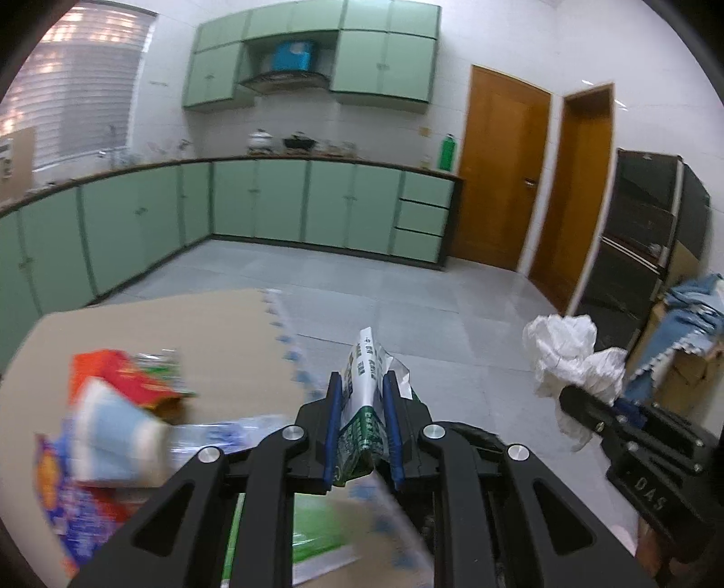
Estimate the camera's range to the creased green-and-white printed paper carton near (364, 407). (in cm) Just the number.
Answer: 9.2
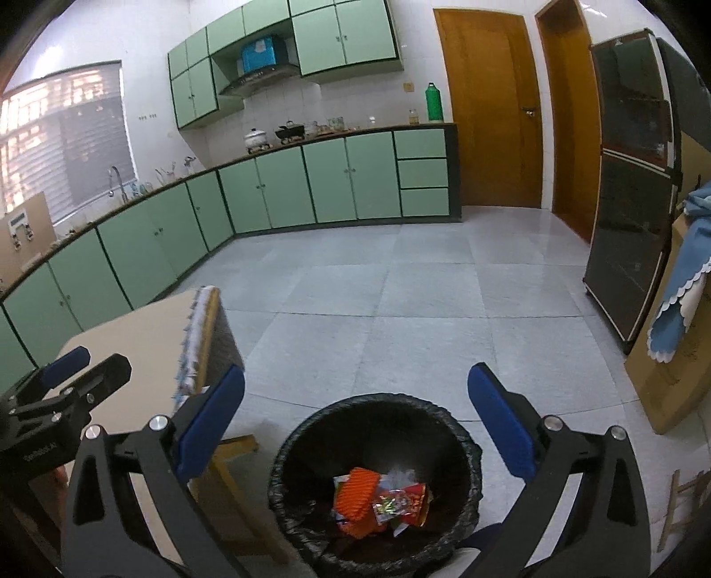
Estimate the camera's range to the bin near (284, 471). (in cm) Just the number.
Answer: 37.5
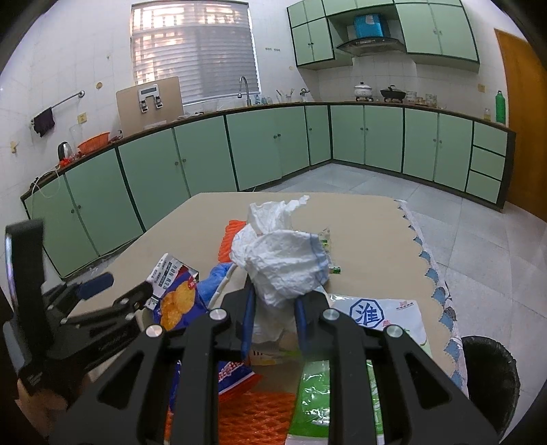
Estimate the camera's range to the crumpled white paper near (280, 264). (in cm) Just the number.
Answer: 9.8
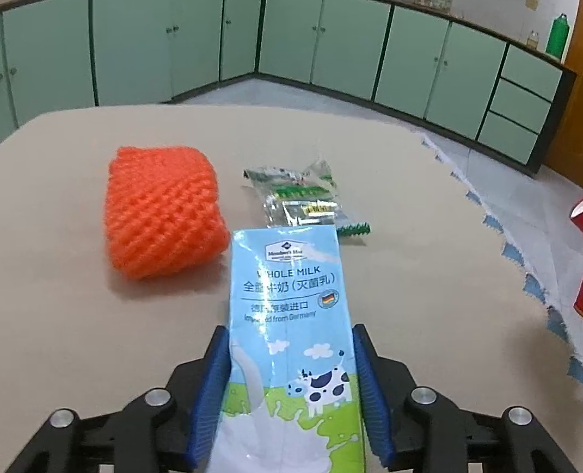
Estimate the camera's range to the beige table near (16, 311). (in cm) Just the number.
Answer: 13.9
